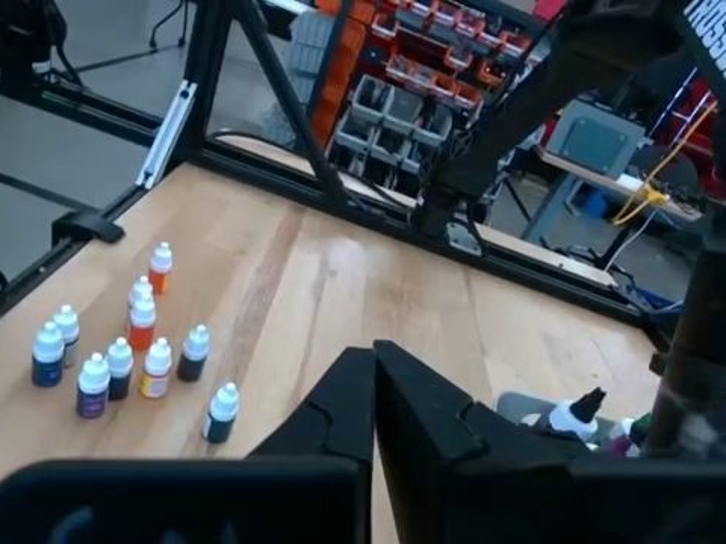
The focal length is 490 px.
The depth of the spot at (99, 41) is 3347 mm.
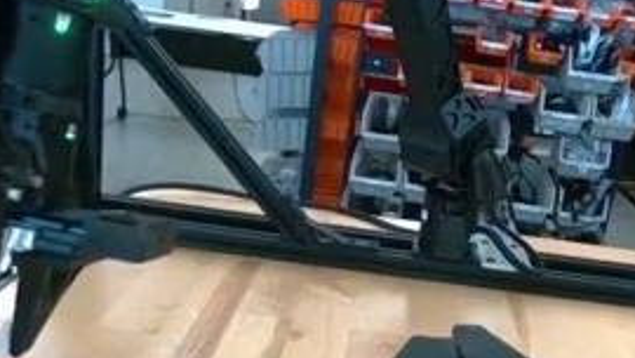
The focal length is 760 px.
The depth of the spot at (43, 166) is 425 mm.
